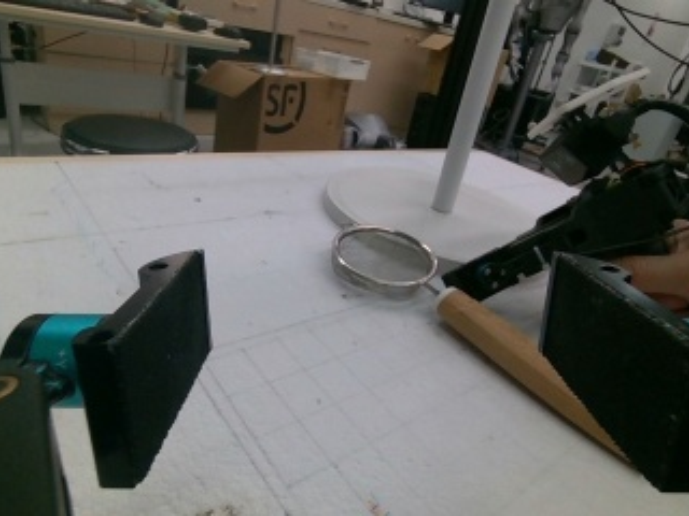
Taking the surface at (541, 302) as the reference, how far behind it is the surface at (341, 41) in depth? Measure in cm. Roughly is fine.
252
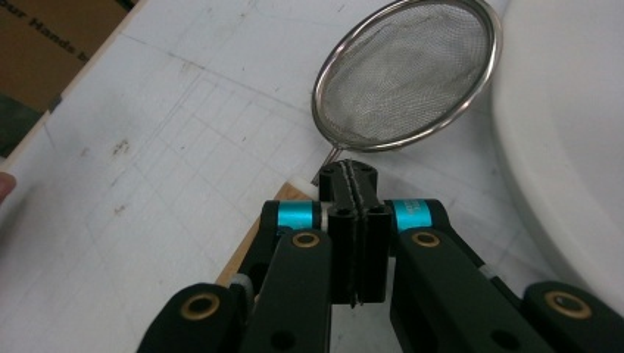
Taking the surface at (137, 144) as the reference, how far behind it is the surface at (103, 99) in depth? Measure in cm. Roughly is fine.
7
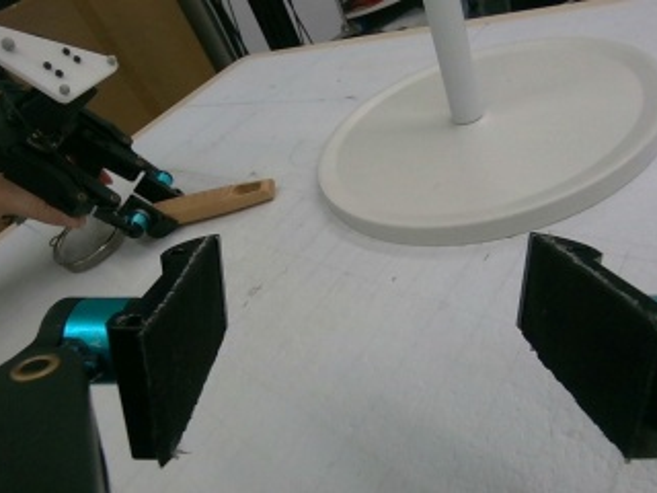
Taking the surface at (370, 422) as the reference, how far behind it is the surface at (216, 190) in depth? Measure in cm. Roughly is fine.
16
